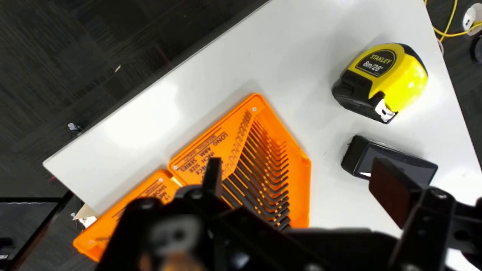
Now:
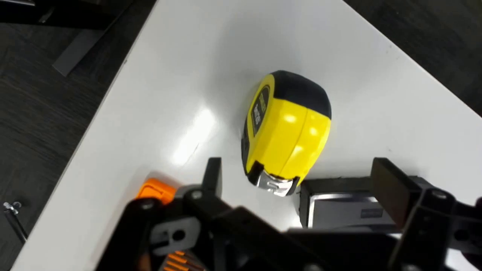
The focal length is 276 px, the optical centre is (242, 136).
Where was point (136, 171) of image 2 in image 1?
[245, 83]
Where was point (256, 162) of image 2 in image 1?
[380, 91]
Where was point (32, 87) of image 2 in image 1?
out of view
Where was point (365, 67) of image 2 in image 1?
hidden
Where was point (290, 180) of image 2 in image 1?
[394, 112]
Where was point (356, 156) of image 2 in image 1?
[393, 130]
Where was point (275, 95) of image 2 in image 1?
[405, 52]
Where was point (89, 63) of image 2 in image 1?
out of view
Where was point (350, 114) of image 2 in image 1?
hidden
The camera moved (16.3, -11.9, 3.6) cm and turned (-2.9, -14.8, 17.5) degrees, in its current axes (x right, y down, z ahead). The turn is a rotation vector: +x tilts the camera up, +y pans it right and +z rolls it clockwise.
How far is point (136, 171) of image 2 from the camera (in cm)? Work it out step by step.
Same point in image 1: (245, 83)
Lens distortion: small
Without the rotation = (245, 83) rotated by (2.9, 14.8, -17.5) degrees = (298, 57)
Parallax in x = 298 - 136 = 162 px
Pixels from centre = 298 - 242 = 56 px
Depth = (focal length × move right - pixels from centre × move ahead) / parallax = (276 × 16.3 - 56 × 3.6) / 162 = (4498.8 - 201.6) / 162 = 4297.2 / 162 = 26.5 cm
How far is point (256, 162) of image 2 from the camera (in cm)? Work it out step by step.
Same point in image 1: (380, 91)
Lens distortion: small
Without the rotation = (380, 91) rotated by (2.9, 14.8, -17.5) degrees = (459, 7)
Parallax in x = 459 - 256 = 203 px
Pixels from centre = 459 - 242 = 217 px
Depth = (focal length × move right - pixels from centre × move ahead) / parallax = (276 × 16.3 - 217 × 3.6) / 203 = (4498.8 - 781.2) / 203 = 3717.6 / 203 = 18.3 cm
